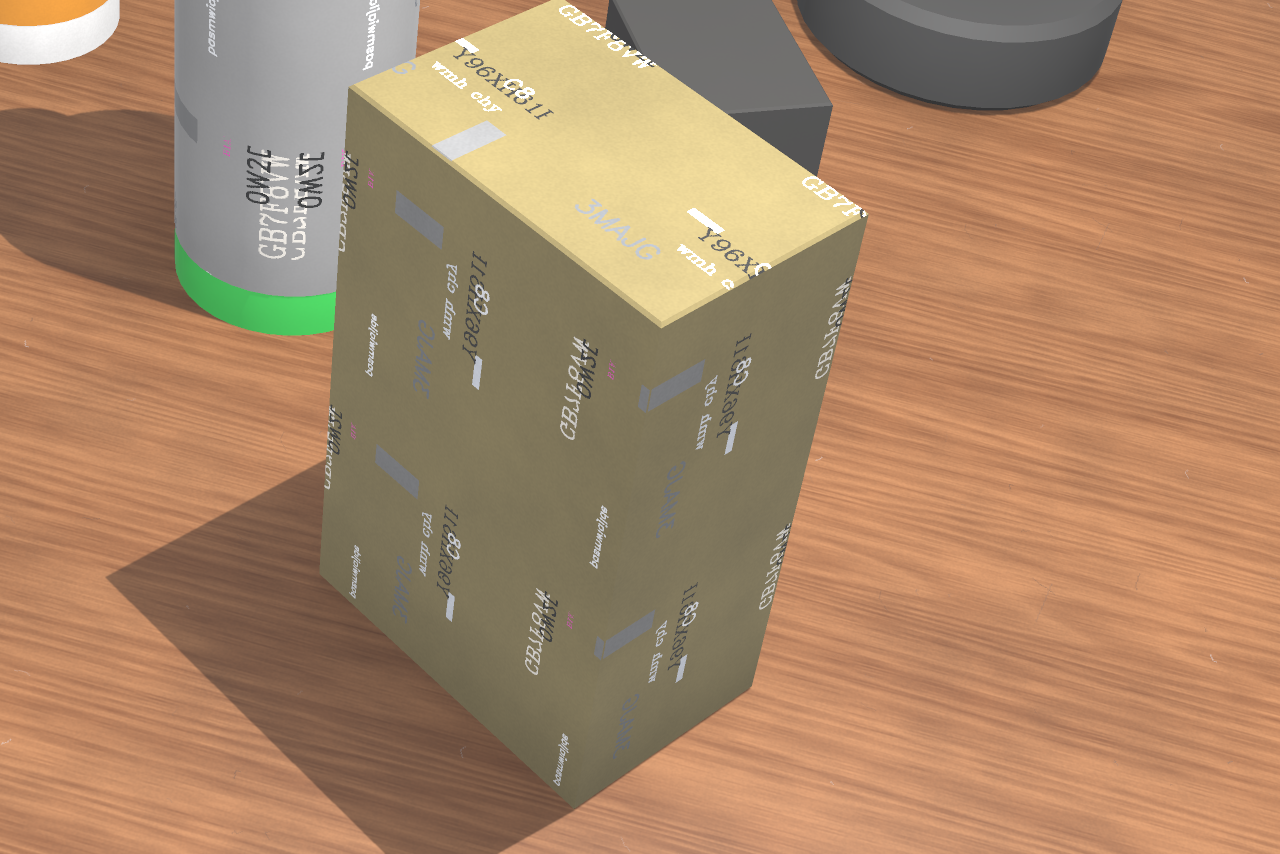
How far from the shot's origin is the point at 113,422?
26.56 inches

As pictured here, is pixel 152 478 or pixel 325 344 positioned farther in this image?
pixel 325 344

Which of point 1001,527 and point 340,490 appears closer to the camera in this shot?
point 340,490

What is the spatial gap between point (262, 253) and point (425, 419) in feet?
0.454

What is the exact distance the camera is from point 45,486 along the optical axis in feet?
2.145

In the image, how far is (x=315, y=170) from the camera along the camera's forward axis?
67.0cm

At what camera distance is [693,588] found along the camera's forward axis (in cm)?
57.4

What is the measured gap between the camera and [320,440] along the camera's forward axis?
0.680 meters

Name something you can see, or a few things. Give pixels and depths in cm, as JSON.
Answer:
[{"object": "box", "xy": [573, 385], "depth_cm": 52.2}]

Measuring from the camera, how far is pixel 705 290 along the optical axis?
50.0cm

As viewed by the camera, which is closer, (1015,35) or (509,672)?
(509,672)

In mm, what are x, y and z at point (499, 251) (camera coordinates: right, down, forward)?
(-30, -37, 521)

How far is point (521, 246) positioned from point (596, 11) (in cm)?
35.4

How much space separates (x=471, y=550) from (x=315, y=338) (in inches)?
5.92

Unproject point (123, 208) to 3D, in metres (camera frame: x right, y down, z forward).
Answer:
(-0.157, -0.066, 0.742)

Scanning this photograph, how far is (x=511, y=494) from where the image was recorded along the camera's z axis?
55.8 centimetres

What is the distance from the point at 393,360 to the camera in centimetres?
57.1

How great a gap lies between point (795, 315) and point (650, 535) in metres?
0.059
